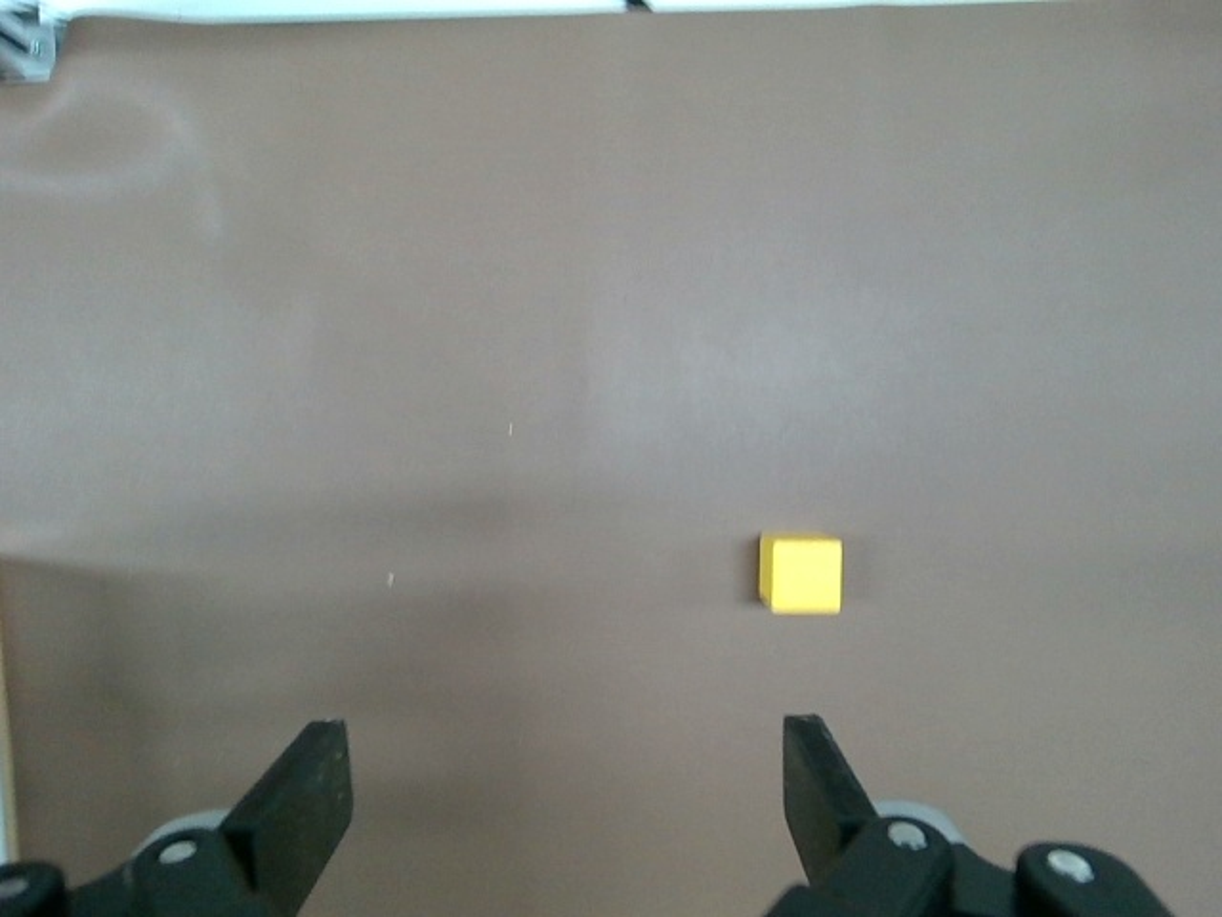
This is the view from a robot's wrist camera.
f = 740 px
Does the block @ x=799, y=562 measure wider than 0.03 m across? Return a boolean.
true
